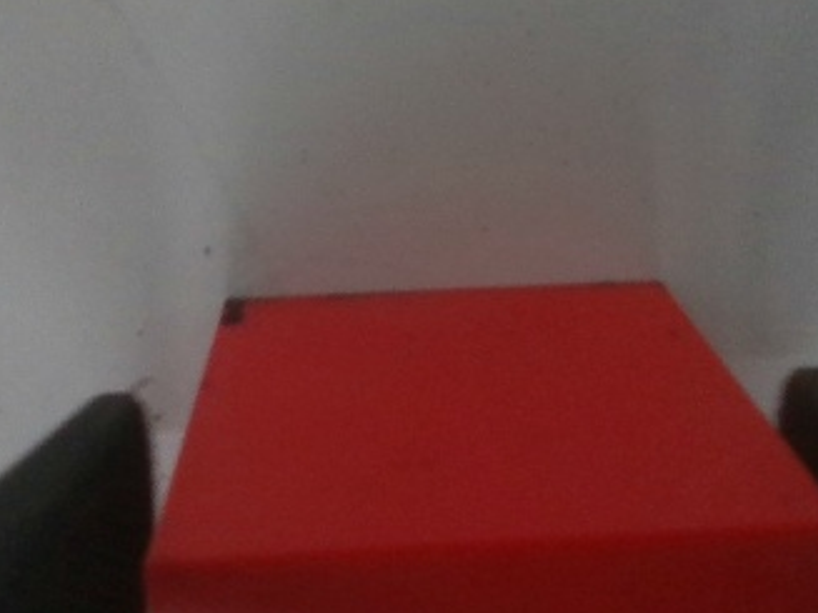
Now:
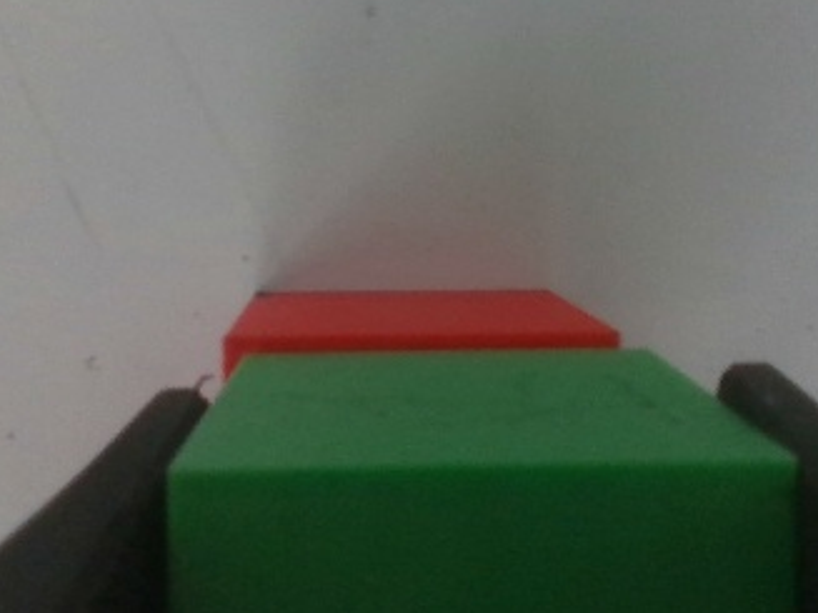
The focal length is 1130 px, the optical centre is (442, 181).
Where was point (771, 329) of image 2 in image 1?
out of view
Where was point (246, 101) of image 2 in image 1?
[190, 14]
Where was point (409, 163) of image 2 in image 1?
[449, 104]
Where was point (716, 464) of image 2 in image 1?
on the gripper
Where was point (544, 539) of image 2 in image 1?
moved
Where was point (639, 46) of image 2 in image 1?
out of view
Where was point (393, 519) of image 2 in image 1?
moved
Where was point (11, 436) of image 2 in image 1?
out of view
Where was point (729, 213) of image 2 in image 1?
out of view
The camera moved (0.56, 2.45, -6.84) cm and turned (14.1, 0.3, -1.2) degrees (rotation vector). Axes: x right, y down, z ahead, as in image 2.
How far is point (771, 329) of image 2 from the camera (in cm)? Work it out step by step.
Match in image 1: out of view, so can't triangulate
Estimated depth ≈ 19.2 cm
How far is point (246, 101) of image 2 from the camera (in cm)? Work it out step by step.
Match in image 1: (190, 14)
Lens distortion: small
Without the rotation = (190, 14) rotated by (-14.1, -0.3, 1.2) degrees = (186, 288)
Parallax in y = 288 - 101 = 187 px
Pixels from centre = 288 - 181 = 107 px
Depth = (focal length * move down - pixels from centre * move ahead) / parallax = (1130 * 2.45 - 107 * (-6.84)) / 187 = (2768.5 - (-731.88)) / 187 = 3500.38 / 187 = 18.7 cm
